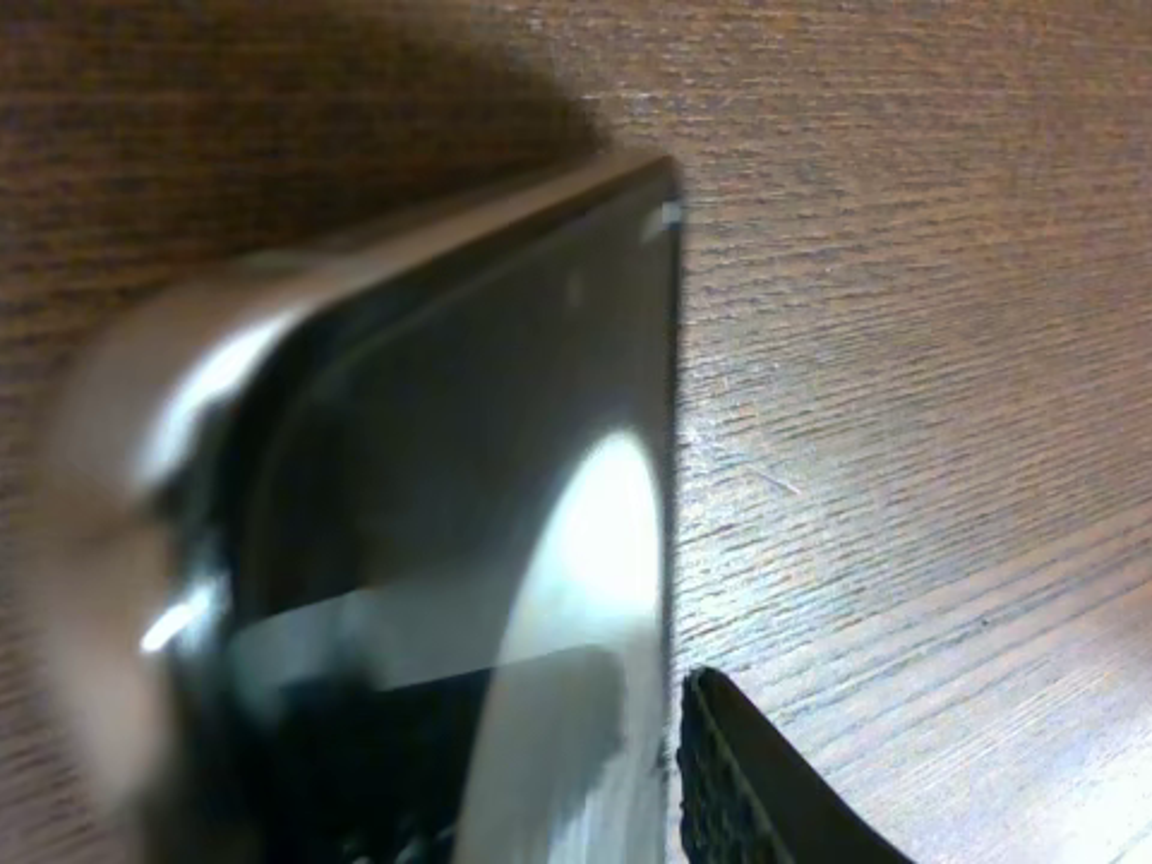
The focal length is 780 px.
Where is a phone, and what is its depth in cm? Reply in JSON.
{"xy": [349, 550], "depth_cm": 7.2}
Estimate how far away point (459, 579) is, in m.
0.08
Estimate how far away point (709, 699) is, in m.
0.09
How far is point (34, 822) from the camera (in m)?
0.08
